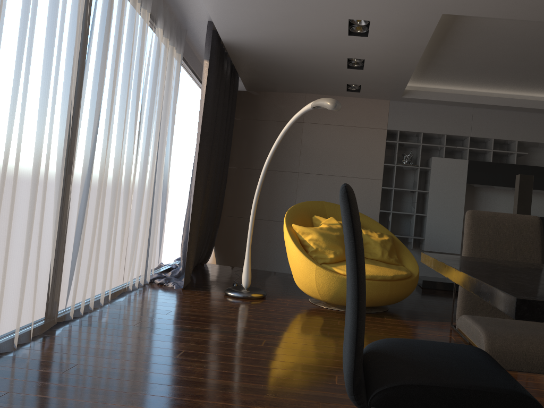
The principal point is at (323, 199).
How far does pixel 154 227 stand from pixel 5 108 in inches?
100

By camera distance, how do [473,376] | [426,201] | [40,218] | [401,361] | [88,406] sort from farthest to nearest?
[426,201] → [40,218] → [88,406] → [401,361] → [473,376]

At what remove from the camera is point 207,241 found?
6.15m

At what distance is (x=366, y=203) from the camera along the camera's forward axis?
6.39 m

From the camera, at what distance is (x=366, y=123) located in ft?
21.1

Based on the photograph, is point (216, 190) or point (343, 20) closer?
point (343, 20)

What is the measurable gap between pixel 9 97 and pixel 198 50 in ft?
12.2

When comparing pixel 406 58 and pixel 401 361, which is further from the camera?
pixel 406 58

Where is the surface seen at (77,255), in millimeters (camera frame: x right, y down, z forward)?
(-1592, 362, 3023)

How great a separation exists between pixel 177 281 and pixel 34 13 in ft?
9.73

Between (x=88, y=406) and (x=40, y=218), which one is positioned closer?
(x=88, y=406)

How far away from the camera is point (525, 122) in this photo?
6.33 m

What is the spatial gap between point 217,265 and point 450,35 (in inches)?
165

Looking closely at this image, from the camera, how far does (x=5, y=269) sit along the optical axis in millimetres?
2303

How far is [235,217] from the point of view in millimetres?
6843

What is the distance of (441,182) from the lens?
635 cm

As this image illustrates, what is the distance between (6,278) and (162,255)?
9.80 ft

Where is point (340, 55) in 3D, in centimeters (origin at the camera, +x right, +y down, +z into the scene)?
(17, -148, 479)

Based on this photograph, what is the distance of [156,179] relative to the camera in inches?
182

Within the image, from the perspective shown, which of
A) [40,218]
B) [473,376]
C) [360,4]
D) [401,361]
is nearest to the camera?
[473,376]

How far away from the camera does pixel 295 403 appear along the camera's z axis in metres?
2.14

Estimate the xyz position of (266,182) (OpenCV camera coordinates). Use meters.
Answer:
(-0.80, -0.24, 6.53)

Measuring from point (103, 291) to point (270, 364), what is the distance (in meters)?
1.64
